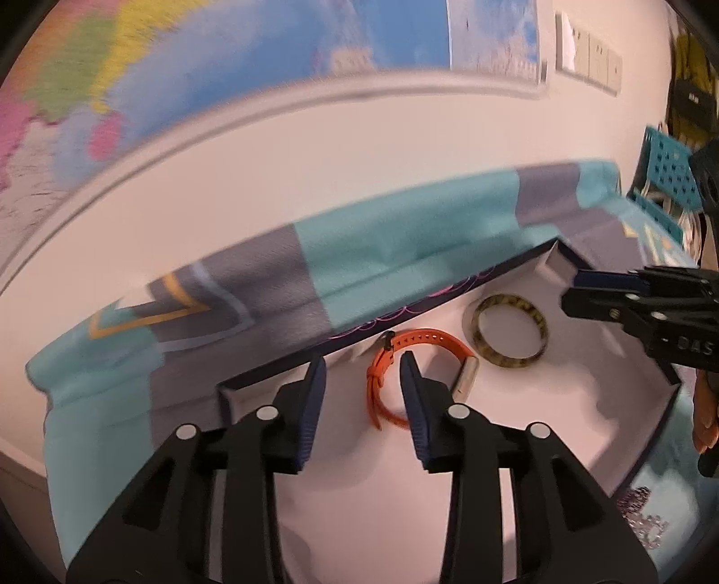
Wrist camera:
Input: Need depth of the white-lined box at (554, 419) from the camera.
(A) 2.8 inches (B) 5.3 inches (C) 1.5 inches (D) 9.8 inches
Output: B
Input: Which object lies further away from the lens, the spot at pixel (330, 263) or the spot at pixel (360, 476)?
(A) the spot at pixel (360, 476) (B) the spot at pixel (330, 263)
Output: B
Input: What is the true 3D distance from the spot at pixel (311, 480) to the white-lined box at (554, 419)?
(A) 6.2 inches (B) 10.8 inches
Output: A
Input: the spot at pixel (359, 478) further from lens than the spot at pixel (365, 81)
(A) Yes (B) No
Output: B
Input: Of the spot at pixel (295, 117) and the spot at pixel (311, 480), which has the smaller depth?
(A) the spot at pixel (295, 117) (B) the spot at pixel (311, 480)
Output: B
